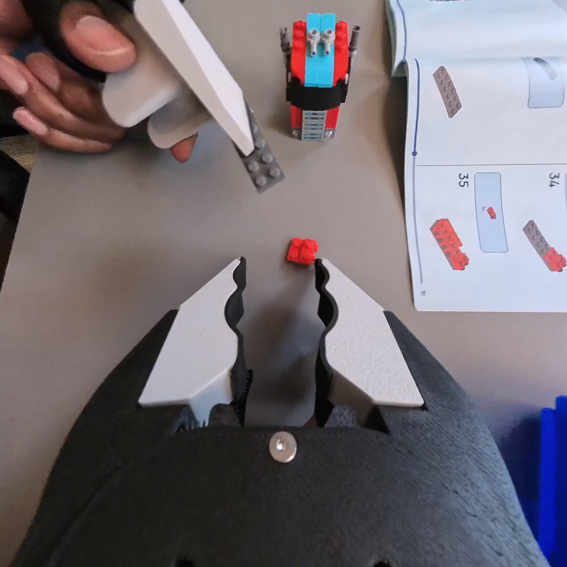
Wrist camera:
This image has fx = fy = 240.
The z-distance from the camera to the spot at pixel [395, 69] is 18.3 cm.
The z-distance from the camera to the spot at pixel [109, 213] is 17.0 cm.
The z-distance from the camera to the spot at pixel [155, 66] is 10.7 cm.
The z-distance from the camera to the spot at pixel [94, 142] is 16.3 cm.
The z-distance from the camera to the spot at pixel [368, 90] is 18.7 cm.
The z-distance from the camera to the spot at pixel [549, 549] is 10.0 cm.
